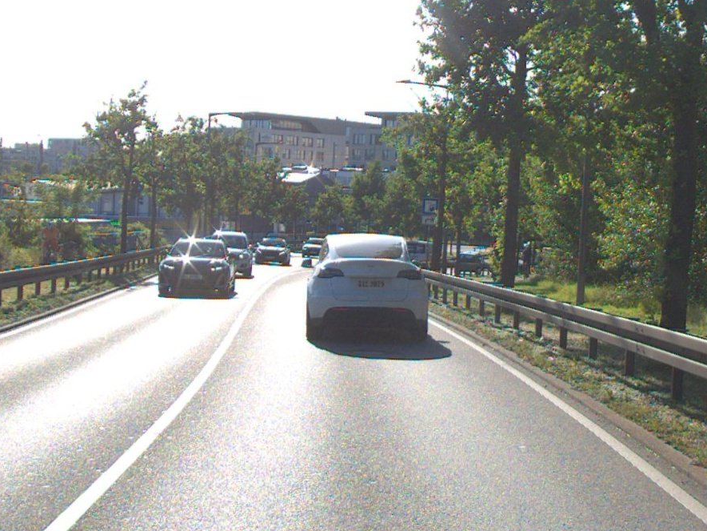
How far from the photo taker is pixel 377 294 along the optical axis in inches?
753

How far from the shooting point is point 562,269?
48147 millimetres

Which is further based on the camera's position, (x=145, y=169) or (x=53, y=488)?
(x=145, y=169)

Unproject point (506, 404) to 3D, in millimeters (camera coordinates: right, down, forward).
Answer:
(1462, 1253, 12263)

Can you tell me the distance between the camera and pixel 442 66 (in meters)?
27.8

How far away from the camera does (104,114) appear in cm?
4914

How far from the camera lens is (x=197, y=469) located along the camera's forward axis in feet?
28.7

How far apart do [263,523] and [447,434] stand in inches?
136

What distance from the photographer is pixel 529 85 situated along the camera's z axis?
26.7 meters

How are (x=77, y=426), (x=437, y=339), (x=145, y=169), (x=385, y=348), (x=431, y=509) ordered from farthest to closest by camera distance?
(x=145, y=169)
(x=437, y=339)
(x=385, y=348)
(x=77, y=426)
(x=431, y=509)

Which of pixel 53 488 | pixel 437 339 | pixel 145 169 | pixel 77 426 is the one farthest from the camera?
pixel 145 169

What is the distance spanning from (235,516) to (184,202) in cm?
6845

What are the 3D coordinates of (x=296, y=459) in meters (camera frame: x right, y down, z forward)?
(-0.40, 1.31, 9.23)

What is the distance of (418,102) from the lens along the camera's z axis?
38.9 m

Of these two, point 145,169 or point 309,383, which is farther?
point 145,169

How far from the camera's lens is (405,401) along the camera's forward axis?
493 inches

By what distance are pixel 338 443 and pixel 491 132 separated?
1814 cm

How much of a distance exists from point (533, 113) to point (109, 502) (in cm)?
2301

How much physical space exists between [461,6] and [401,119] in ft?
37.8

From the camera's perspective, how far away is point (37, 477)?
28.3 feet

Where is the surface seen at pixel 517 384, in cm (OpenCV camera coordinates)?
(176, 122, 1379)

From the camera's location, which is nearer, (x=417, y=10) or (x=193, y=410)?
(x=193, y=410)

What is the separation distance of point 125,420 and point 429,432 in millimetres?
2616
